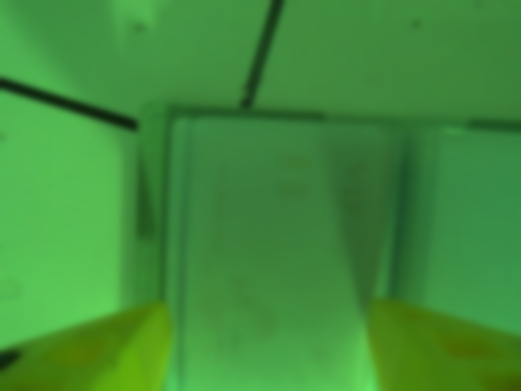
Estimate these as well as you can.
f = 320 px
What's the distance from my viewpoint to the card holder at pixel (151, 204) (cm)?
Relative to the camera, the card holder at pixel (151, 204) sits at a depth of 10.5 centimeters.
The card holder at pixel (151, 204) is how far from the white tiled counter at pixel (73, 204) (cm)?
Between the white tiled counter at pixel (73, 204) and the card holder at pixel (151, 204), the distance is 3.0 centimeters.
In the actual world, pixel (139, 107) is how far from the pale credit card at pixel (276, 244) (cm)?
Going straight from pixel (139, 107) to the pale credit card at pixel (276, 244) covers 6.5 centimeters.
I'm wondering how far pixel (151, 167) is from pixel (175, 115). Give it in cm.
The estimated distance from pixel (151, 167) to pixel (175, 115) is 1.9 centimeters.
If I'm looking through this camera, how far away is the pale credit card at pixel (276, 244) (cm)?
The distance between the lens and the pale credit card at pixel (276, 244) is 9.0 centimeters.
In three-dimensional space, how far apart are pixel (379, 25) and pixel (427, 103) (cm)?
The distance from pixel (379, 25) to pixel (427, 103) is 2.9 centimeters.
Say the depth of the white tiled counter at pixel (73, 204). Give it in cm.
The camera is separated from the white tiled counter at pixel (73, 204) by 11.1 centimeters.
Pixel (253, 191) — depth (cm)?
Measured from the camera, pixel (253, 191) is 8.9 centimeters away.
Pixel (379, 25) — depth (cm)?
The distance from the camera to pixel (379, 25) is 10.1 centimeters.
